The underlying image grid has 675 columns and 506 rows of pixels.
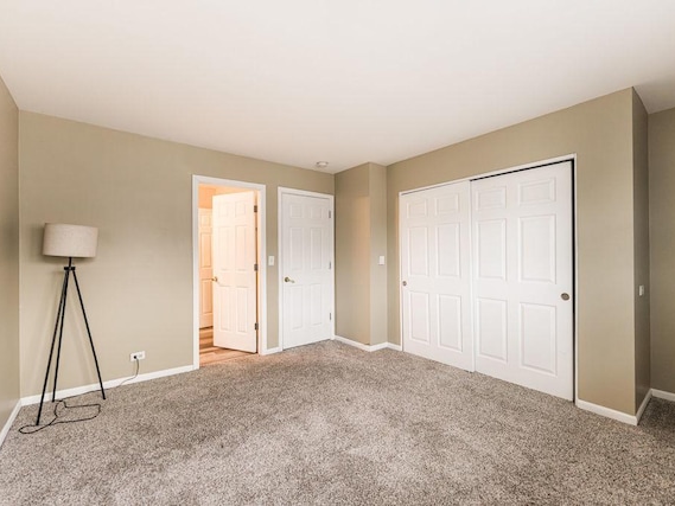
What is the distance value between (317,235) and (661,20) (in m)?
3.71

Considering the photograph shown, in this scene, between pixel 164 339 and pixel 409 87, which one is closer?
pixel 409 87

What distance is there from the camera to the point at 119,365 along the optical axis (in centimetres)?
318

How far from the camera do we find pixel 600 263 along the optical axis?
2.57 meters

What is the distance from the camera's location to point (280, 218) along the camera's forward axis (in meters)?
4.35

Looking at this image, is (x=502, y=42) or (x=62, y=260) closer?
(x=502, y=42)

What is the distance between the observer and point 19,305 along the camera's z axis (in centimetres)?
274

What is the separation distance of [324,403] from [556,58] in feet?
9.86

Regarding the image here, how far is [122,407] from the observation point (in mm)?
2750

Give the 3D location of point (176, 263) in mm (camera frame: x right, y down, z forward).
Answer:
(-1710, 113, 3529)

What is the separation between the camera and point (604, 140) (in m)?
2.56

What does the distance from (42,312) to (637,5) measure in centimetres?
454

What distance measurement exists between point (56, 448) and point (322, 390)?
1.91 meters

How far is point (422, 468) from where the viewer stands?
1.93 metres

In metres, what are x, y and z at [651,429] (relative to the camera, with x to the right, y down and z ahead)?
(2.22, 1.25, 2.33)

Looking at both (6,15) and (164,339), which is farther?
(164,339)

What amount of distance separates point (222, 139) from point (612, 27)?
3184mm

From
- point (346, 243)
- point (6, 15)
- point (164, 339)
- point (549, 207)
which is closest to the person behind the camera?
point (6, 15)

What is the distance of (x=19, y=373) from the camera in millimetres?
2724

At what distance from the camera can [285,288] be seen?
14.5ft

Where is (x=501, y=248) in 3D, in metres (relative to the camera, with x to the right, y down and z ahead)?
(1.62, -0.05, 3.26)

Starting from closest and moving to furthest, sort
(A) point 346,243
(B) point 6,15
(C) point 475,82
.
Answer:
(B) point 6,15 < (C) point 475,82 < (A) point 346,243

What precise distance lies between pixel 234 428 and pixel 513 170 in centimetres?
327
